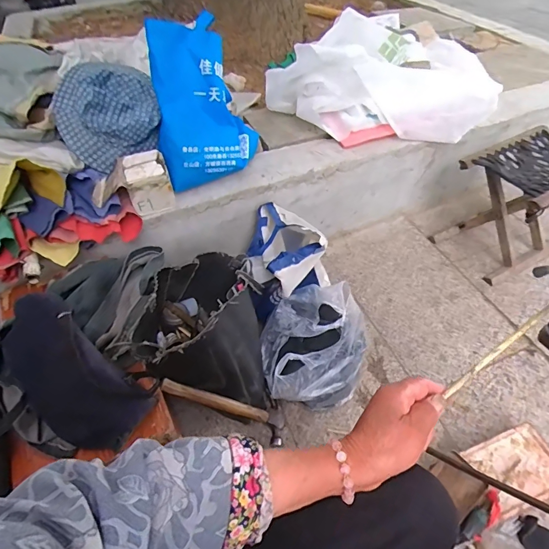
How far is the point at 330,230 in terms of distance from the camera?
1237 mm

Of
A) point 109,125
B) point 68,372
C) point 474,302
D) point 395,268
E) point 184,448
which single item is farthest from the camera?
point 395,268

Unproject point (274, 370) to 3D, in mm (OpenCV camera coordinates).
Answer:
(1, 215, 868)

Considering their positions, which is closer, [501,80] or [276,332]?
[276,332]

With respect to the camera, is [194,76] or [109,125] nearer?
[194,76]

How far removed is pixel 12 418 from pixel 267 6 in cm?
151.9

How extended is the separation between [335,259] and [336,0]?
1957 mm

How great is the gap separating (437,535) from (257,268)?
0.72m

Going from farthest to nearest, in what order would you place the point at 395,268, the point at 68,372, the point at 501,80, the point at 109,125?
the point at 501,80
the point at 395,268
the point at 109,125
the point at 68,372

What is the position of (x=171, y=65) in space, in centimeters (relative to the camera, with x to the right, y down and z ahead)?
(-21.0, -42.6, 79.1)

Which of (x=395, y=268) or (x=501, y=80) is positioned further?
(x=501, y=80)

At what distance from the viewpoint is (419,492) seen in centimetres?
41.6

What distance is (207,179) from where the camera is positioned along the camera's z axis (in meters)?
0.96

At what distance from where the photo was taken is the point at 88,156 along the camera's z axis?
979 mm

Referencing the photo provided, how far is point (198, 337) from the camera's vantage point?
0.70 metres

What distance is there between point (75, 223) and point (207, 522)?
2.660ft

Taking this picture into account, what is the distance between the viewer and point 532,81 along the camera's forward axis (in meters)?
1.33

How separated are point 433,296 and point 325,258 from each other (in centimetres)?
32.4

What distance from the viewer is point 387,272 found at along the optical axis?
3.703ft

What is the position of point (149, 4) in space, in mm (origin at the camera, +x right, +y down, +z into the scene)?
(-695, -1499, 2159)

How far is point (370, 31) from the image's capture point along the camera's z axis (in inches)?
44.00

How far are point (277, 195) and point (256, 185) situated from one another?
0.07 meters

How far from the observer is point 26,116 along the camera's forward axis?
1.01 metres
